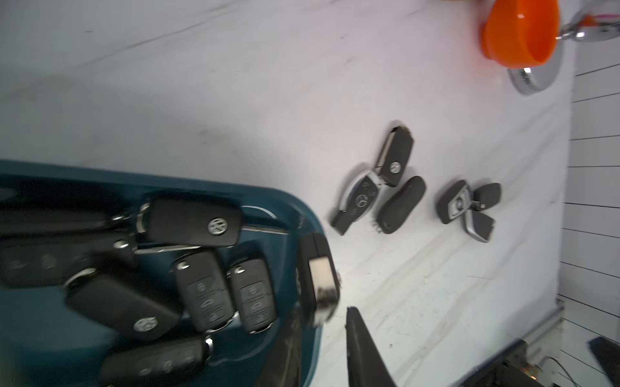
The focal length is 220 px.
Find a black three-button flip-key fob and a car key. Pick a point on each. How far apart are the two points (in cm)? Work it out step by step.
Black three-button flip-key fob: pixel (201, 280), depth ~ 16.5 cm
Car key: pixel (250, 281), depth ~ 18.3 cm
Difference in the image plane ~ 3.3 cm
Depth difference = 18.3 - 16.5 = 1.8 cm
Total distance = sqrt(difference in the image plane**2 + depth difference**2) = sqrt(3.3**2 + 1.8**2) = 3.8 cm
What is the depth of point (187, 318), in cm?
17.2
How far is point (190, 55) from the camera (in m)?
0.17
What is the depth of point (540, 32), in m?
0.31
